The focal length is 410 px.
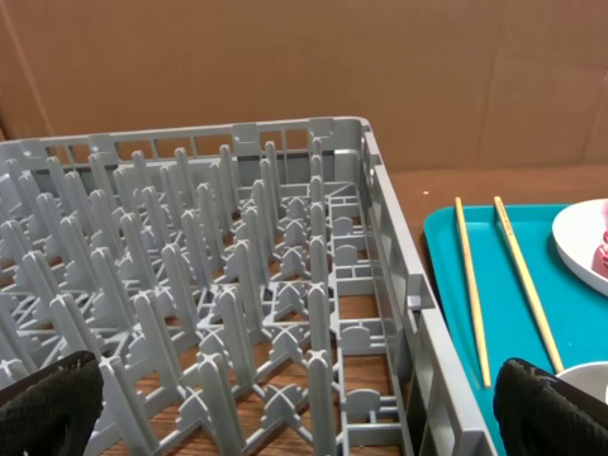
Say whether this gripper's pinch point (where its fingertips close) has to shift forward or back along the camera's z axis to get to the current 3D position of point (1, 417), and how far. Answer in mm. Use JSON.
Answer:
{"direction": "back", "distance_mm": 31}

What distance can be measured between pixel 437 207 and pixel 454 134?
13.5 cm

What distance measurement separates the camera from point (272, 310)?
0.335 m

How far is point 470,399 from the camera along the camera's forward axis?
158 mm

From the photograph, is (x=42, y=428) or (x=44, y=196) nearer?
(x=42, y=428)

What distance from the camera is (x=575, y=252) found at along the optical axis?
37.8cm

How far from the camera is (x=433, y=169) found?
0.601 meters

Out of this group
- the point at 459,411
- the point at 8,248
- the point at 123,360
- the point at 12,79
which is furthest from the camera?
the point at 12,79

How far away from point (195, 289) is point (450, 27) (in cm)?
43.4

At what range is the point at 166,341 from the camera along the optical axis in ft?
0.863

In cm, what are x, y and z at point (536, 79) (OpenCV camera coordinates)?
(30.0, -19.2, 53.0)

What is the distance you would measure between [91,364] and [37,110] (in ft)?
2.210

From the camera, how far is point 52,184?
538 mm

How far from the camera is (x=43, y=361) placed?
0.309m

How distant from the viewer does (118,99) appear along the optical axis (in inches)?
23.48

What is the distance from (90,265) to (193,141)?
0.212m

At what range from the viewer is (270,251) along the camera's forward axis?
411 millimetres

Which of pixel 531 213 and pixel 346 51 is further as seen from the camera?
pixel 346 51

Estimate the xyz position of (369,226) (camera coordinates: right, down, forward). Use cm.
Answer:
(6.4, -0.2, 40.4)

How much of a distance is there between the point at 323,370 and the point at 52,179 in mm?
469

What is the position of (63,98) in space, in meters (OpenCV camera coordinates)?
(-0.358, -0.193, 0.605)

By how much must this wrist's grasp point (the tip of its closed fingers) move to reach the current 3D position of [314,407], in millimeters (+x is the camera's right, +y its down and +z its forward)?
(7, 53, 103)

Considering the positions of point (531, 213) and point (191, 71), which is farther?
point (191, 71)

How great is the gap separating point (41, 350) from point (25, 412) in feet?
0.971

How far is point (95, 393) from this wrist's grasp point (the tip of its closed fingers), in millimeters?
46

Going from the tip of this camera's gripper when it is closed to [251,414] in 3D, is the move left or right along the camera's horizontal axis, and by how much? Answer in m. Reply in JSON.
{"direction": "left", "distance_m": 0.032}

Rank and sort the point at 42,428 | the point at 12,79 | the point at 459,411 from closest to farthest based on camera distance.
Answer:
the point at 42,428 < the point at 459,411 < the point at 12,79
